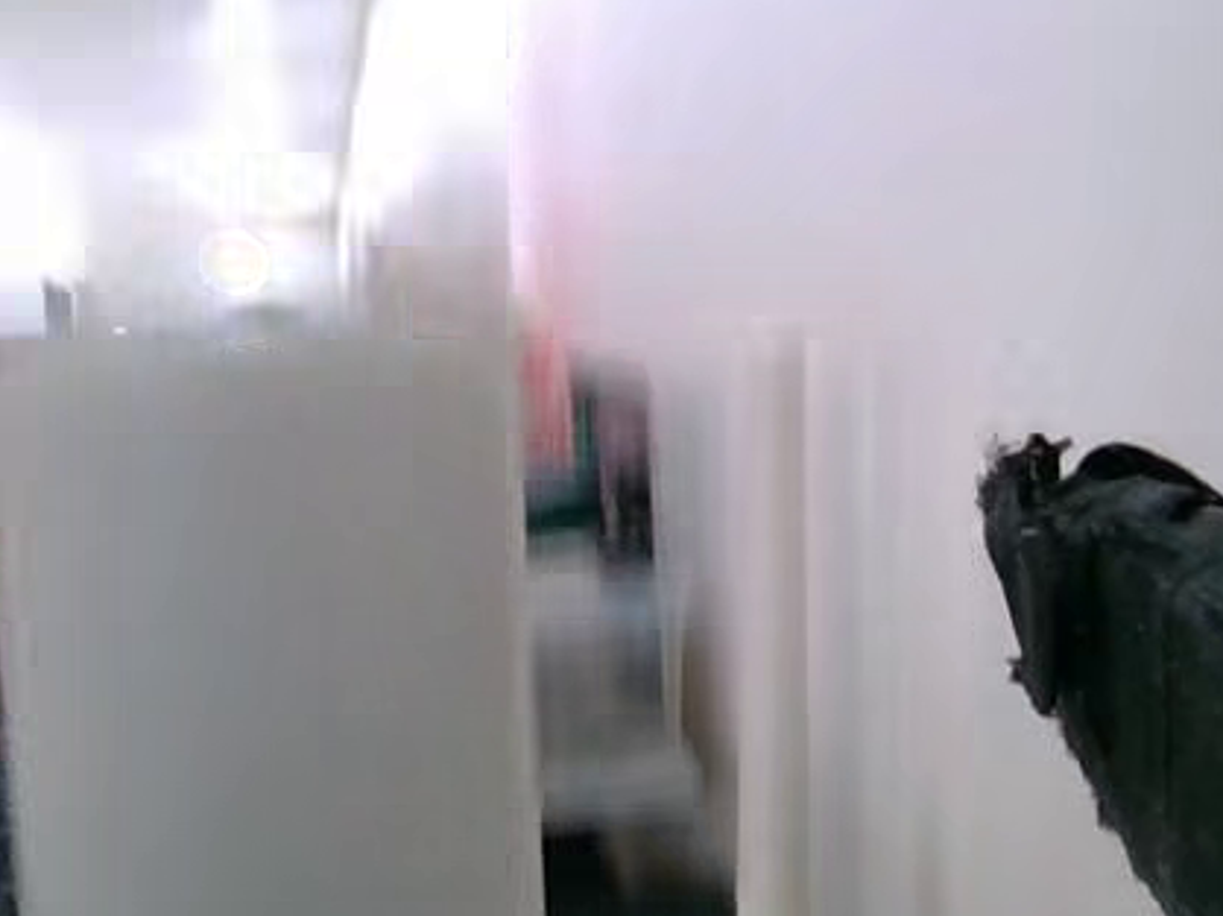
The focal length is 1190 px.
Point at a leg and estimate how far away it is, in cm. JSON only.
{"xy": [276, 747], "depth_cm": 6.1}
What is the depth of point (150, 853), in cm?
6.1
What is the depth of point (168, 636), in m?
0.06
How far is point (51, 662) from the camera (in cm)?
6.1
